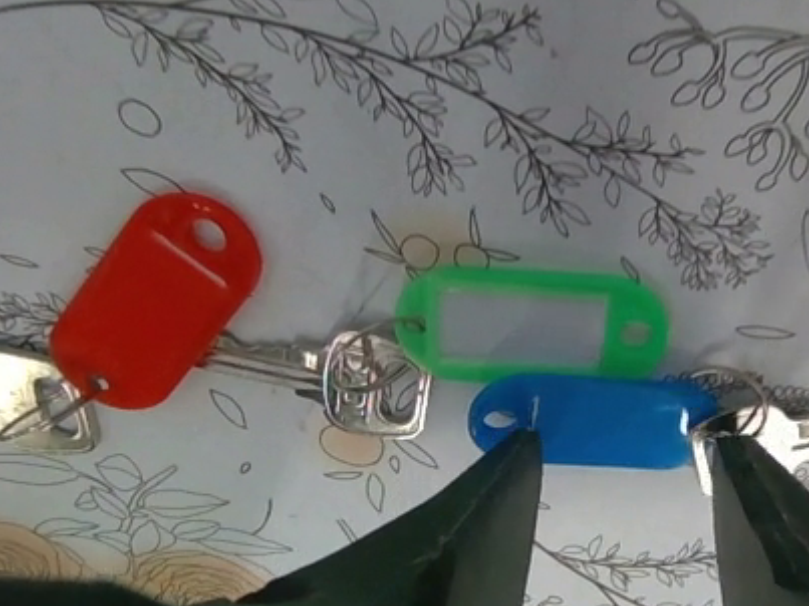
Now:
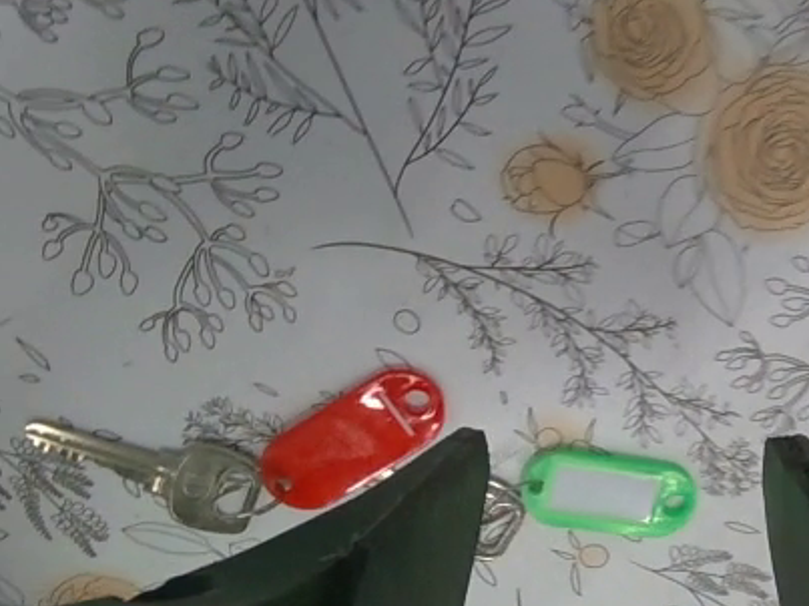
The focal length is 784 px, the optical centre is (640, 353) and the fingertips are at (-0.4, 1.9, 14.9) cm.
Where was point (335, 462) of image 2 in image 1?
[150, 344]
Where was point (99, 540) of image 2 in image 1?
out of view
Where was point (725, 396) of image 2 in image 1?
[668, 124]
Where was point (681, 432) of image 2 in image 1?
[616, 200]
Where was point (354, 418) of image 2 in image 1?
[145, 279]
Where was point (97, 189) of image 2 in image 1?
out of view
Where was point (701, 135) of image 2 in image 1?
out of view
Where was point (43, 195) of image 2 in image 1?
out of view
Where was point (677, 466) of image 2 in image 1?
[627, 269]
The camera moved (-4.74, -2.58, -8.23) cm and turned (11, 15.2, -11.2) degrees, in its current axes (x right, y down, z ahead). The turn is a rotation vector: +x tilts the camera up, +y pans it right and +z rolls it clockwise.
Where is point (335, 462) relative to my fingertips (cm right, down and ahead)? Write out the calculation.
Match in image 1: (150, 344)
Lens distortion: small
With the camera's turn undone = (150, 344) rotated by (-11, -15.2, 11.2) degrees = (-210, 368)
Parallax in x = -210 - 335 = -545 px
Pixels from centre = -210 - 640 = -850 px
Depth = (focal length · move right - pixels from centre · move ahead) / parallax = (784 · (-4.74) - (-850) · (-8.23)) / (-545) = (-3716.16 - 6995.5) / (-545) = -10711.66 / (-545) = 19.7 cm
Right of the camera = (x - centre x) · depth / focal length = (335 - 640) · 19.7 / 784 = -7.7 cm
Down from the camera = (y - centre y) · depth / focal length = (462 - 353) · 19.7 / 784 = 2.7 cm
Offset = (right, down, depth) - fingertips = (-7.7, 2.7, 19.7) - (-0.4, 1.9, 14.9) = (-7.3, 0.8, 4.8) cm
If I closed now, would that point be between the fingertips? no
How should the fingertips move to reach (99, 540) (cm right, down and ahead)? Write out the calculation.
Match in image 1: out of view, so can't triangulate
Depth by eye ≈ 19.4 cm
Right of the camera ≈ -13.6 cm
Down from the camera ≈ 4.7 cm
Offset = (right, down, depth) - fingertips = (-13.6, 4.7, 19.4) - (-0.4, 1.9, 14.9) = (-13.2, 2.8, 4.5) cm
If I closed now, would that point be between the fingertips? no
